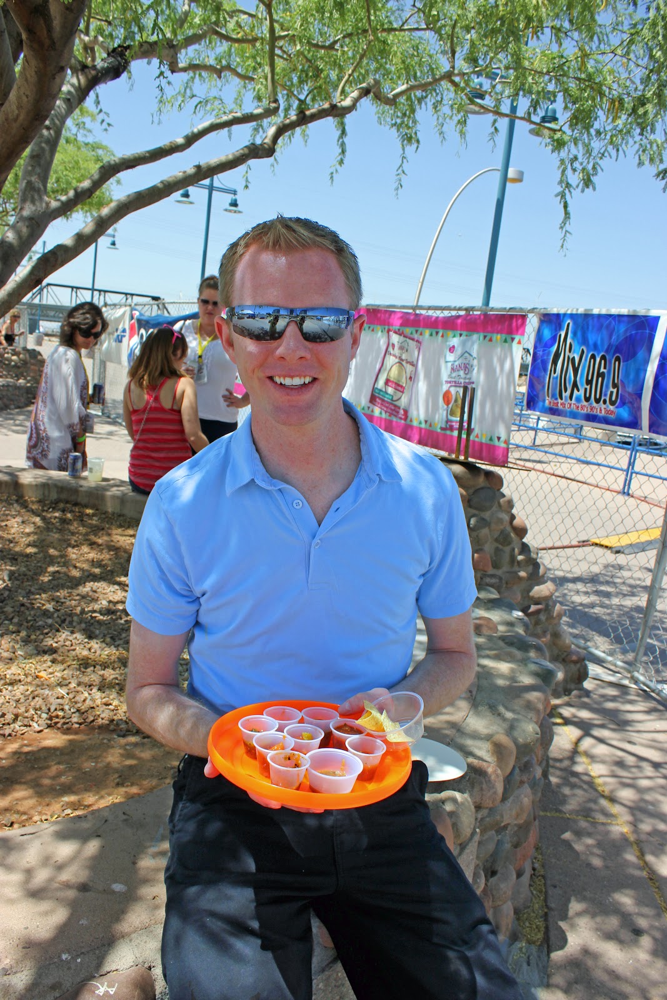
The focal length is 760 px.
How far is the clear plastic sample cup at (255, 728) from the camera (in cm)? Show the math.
Edges: (253, 714), (253, 756)
Real size ~ 8.6 cm
Size in the image = 756 - 714 = 42 px
Depth = focal length * real size / size in the image = 760 * 8.6 / 42 = 155.6 cm
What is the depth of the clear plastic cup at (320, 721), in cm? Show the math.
Edges: (301, 713), (330, 727)
Real size ~ 7.0 cm
Size in the image = sqrt((330 - 301)**2 + (727 - 713)**2) = 32 px
Depth = focal length * real size / size in the image = 760 * 7.0 / 32 = 166.2 cm
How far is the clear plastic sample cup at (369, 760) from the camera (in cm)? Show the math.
Edges: (365, 734), (365, 781)
Real size ~ 9.6 cm
Size in the image = 781 - 734 = 47 px
Depth = focal length * real size / size in the image = 760 * 9.6 / 47 = 155.2 cm
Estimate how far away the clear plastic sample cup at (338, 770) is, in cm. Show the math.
Edges: (307, 770), (362, 770)
Real size ~ 10.6 cm
Size in the image = 362 - 307 = 55 px
Depth = focal length * real size / size in the image = 760 * 10.6 / 55 = 146.5 cm
